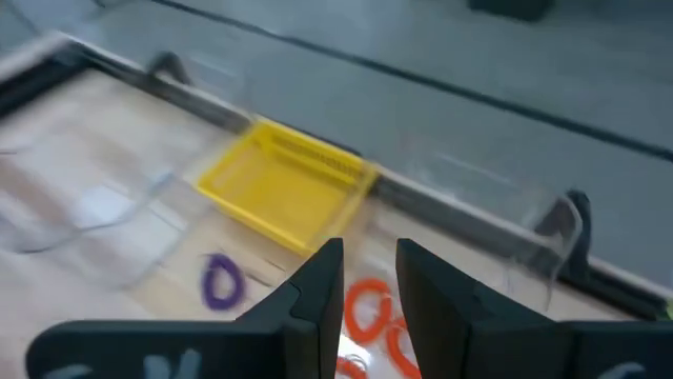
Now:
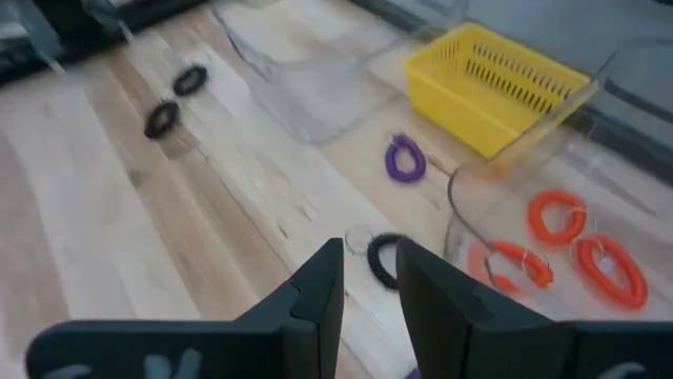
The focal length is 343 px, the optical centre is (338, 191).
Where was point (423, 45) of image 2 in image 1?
[234, 139]
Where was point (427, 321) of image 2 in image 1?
on the gripper
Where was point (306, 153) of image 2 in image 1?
[116, 303]
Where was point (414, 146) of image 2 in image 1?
[230, 264]
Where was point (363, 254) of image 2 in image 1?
out of view
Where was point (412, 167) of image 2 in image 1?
[231, 289]
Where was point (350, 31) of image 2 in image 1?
[161, 134]
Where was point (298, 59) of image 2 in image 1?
[104, 182]
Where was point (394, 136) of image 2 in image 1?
[210, 256]
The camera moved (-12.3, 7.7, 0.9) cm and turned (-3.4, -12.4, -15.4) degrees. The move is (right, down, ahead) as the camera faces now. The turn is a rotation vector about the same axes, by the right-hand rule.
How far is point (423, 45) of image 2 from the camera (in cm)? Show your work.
Match in image 1: (234, 139)
Lens distortion: small
Corrected for the turn = (234, 139) rotated by (3.4, 12.4, 15.4) degrees = (329, 105)
Disparity in x = 329 - 423 = -94 px
Pixels from centre = 329 - 338 = -9 px
Depth = (focal length * move right - pixels from centre * move ahead) / disparity = (343 * (-12.3) - (-9) * 0.9) / (-94) = (-4218.9 - (-8.1)) / (-94) = -4210.8 / (-94) = 44.8 cm
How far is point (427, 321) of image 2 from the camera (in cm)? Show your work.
Match in image 1: it moves with the camera, so can't triangulate
Estimated depth ≈ 7.9 cm
